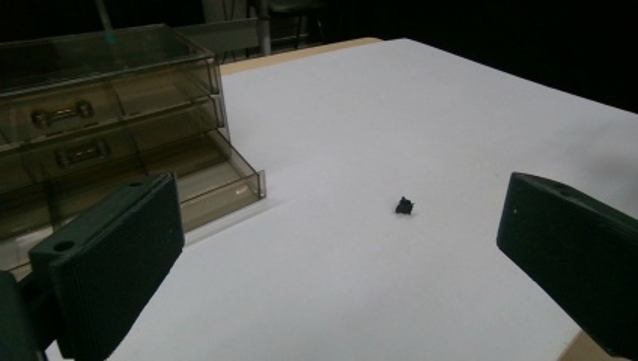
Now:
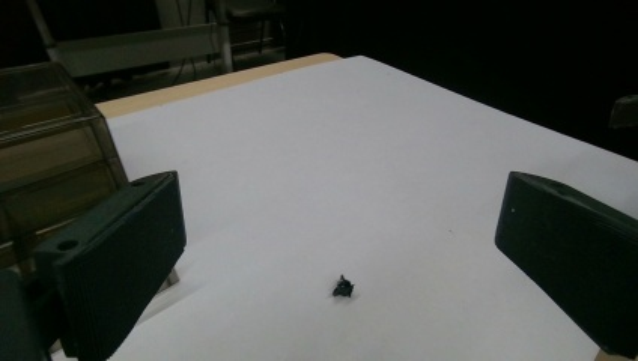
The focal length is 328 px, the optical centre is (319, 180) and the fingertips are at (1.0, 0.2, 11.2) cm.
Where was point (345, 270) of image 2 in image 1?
[405, 194]
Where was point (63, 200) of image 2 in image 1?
[176, 127]
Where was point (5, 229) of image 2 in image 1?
[126, 147]
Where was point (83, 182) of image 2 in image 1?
[193, 112]
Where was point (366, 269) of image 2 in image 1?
[422, 196]
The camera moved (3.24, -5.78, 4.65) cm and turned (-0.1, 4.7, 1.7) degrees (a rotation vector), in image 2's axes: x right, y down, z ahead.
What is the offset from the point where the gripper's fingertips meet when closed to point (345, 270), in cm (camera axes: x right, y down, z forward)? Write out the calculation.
Same point in image 1: (405, 194)
Lens distortion: small
With the camera's turn undone = (405, 194) rotated by (0.1, -4.7, -1.7) degrees = (377, 191)
Disparity in y = 191 - 270 = -79 px
Pixels from centre = 191 - 180 = 11 px
Depth = (focal length * move down - pixels from centre * move ahead) / disparity = (328 * (-5.78) - 11 * 4.65) / (-79) = (-1895.84 - 51.15) / (-79) = -1946.99 / (-79) = 24.6 cm
Right of the camera = (x - centre x) * depth / focal length = (345 - 319) * 24.6 / 328 = 2.0 cm
Down from the camera = (y - centre y) * depth / focal length = (270 - 180) * 24.6 / 328 = 6.8 cm
From the fingertips = (right, down, depth) - fingertips = (2.0, 6.8, 24.6) - (1.0, 0.2, 11.2) = (1.0, 6.6, 13.4) cm
Between the fingers? no
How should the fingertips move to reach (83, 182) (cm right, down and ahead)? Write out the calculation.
Same point in image 1: (193, 112)
Lens distortion: small
With the camera's turn undone = (193, 112) rotated by (0.1, -4.7, -1.7) degrees = (159, 113)
Disparity in x = 159 - 83 = 76 px
Pixels from centre = 159 - 319 = -160 px
Depth = (focal length * move right - pixels from centre * move ahead) / disparity = (328 * 3.24 - (-160) * 4.65) / 76 = (1062.72 - (-744)) / 76 = 1806.72 / 76 = 23.8 cm
Right of the camera ~ -17.3 cm
Down from the camera ~ 0.1 cm
From the fingertips = (right, down, depth) - fingertips = (-17.3, 0.1, 23.8) - (1.0, 0.2, 11.2) = (-18.3, -0.1, 12.6) cm
Between the fingers? no
